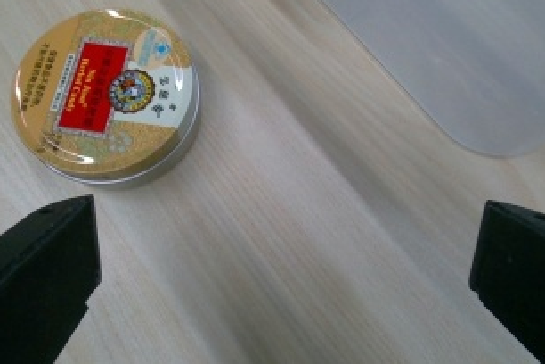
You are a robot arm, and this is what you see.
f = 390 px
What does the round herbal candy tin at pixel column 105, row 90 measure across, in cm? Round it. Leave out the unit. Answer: 7
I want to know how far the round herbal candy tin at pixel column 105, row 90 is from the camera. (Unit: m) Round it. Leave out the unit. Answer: 0.15
